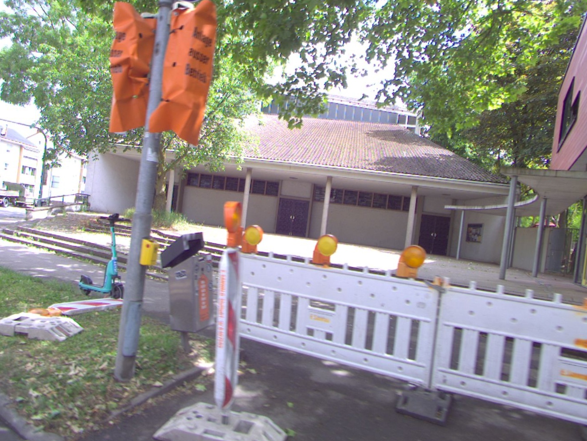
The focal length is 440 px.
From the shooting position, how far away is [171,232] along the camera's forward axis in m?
15.1

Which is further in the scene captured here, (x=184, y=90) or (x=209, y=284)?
(x=209, y=284)

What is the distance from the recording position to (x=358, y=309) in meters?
4.19

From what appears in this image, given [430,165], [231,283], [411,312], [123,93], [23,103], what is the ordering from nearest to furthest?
[123,93], [411,312], [231,283], [23,103], [430,165]

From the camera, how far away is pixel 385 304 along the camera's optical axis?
415cm

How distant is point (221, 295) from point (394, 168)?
19.7m

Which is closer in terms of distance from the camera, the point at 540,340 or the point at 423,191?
the point at 540,340

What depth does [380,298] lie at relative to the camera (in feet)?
13.7

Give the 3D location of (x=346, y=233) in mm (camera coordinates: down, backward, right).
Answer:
(867, -29893, 3543)

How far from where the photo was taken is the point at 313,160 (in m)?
26.0

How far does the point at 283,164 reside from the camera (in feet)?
80.8

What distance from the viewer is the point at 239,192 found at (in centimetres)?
3081

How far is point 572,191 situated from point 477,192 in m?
11.7

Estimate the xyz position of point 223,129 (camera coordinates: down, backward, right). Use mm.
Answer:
(-3397, -16852, -2709)

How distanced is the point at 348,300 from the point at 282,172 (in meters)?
21.5

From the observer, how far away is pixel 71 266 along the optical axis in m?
9.12

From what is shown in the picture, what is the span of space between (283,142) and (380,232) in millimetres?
9191

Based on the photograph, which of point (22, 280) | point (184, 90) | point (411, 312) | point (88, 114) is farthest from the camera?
point (88, 114)

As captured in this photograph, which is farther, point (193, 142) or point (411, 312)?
point (411, 312)

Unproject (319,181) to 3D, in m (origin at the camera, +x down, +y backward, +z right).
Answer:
(-2.35, -27.85, 1.62)

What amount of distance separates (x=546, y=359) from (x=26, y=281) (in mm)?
7500

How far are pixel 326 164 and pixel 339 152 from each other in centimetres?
433

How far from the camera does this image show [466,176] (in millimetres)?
24784
